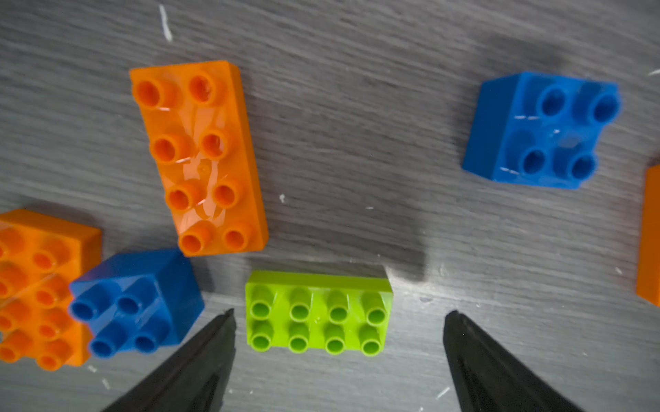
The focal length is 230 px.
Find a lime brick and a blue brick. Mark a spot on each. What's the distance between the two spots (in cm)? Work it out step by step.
Lime brick: at (328, 312), depth: about 9.4 cm
Blue brick: at (138, 304), depth: about 7.9 cm
Difference in the image plane: about 6.6 cm
Depth difference = 9.4 - 7.9 = 1.5 cm
Distance = sqrt(difference in the image plane^2 + depth difference^2) = sqrt(6.6^2 + 1.5^2) = 6.8 cm
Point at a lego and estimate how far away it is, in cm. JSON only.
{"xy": [541, 116], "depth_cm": 6.9}
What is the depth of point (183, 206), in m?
0.081
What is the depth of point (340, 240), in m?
0.101
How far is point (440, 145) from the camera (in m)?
0.091
